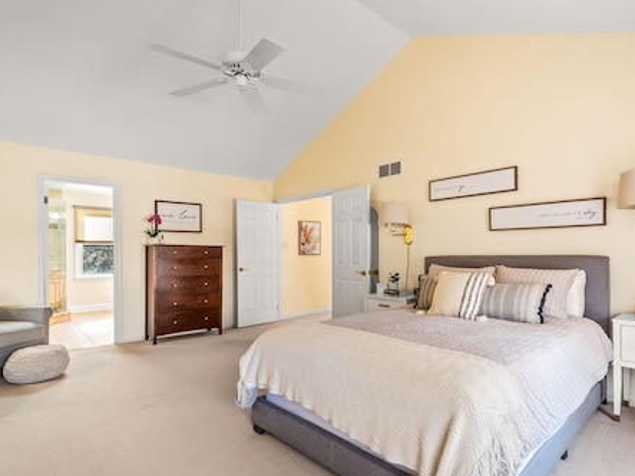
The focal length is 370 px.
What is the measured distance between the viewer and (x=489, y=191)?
375 centimetres

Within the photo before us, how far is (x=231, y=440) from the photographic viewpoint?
2483mm

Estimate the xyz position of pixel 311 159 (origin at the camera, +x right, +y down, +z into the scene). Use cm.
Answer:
(-6, -124, 609)

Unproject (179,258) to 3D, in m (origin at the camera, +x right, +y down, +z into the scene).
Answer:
(-1.90, 0.31, 5.42)

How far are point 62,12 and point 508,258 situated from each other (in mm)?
4487

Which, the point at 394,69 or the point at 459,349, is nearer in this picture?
the point at 459,349

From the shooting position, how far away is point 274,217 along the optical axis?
22.2 ft

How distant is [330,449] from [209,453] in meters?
0.85

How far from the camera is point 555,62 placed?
3303mm

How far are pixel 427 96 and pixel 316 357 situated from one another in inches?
139

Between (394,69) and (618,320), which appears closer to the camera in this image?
(618,320)

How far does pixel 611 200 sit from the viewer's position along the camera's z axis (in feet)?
9.70

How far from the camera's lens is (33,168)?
487 centimetres

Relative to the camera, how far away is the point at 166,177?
19.1 ft

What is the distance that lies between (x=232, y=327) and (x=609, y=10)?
603 centimetres

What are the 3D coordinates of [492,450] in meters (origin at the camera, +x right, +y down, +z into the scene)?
(0.66, 0.80, 1.32)

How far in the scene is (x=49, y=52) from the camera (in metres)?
3.76

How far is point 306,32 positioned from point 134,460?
405cm

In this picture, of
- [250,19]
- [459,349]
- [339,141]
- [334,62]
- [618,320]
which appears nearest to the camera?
[459,349]

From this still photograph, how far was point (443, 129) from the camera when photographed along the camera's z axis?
4210mm

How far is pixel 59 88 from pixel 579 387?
5.30m

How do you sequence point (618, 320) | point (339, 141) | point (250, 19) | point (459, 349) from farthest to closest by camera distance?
1. point (339, 141)
2. point (250, 19)
3. point (618, 320)
4. point (459, 349)

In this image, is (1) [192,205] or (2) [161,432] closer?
(2) [161,432]
